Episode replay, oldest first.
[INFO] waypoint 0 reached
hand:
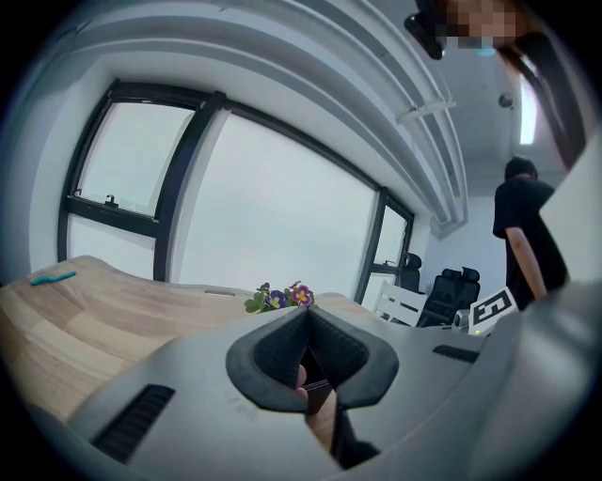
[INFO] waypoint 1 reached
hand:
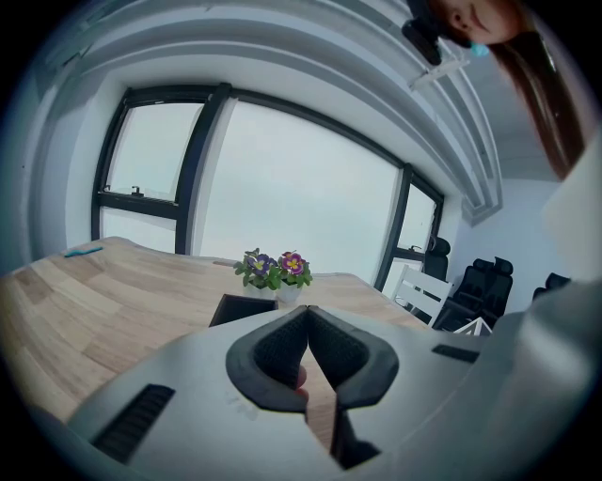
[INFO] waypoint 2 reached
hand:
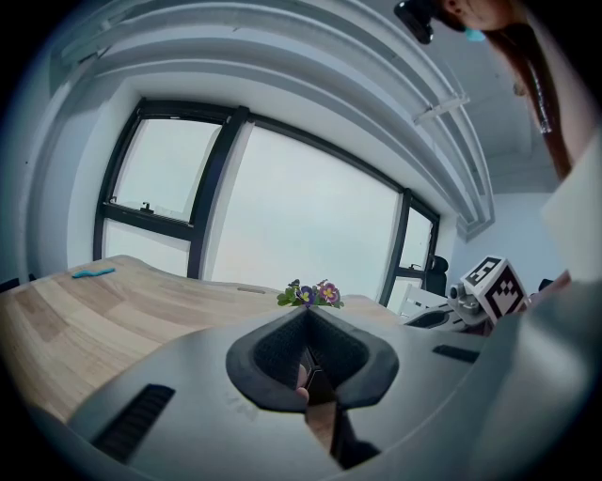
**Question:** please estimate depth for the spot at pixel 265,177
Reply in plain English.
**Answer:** The spot at pixel 265,177 sits about 909 millimeters away.

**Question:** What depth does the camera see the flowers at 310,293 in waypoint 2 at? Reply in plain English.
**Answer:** The flowers at 310,293 in waypoint 2 sits about 364 millimeters away.

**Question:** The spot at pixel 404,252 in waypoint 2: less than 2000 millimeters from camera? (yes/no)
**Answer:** Yes

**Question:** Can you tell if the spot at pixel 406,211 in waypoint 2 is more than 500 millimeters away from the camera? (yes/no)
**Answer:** Yes

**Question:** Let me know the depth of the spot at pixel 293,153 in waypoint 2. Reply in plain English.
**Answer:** It's about 952 millimeters away.

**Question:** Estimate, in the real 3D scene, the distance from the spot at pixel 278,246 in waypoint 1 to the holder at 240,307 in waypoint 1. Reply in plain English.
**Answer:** Close to 801 millimeters.

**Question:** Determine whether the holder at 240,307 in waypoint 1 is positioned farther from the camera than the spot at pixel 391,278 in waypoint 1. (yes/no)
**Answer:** No

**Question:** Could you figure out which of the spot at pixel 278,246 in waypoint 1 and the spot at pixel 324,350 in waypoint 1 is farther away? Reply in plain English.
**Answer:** The spot at pixel 278,246 in waypoint 1 sits farther back.

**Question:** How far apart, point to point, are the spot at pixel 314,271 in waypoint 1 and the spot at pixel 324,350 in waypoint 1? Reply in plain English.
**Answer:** approx 1062 millimeters

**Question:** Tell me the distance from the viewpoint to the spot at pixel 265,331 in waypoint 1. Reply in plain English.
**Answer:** I'd say 65 millimeters.

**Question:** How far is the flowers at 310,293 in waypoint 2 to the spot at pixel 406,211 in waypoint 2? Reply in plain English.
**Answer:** About 1466 millimeters apart.

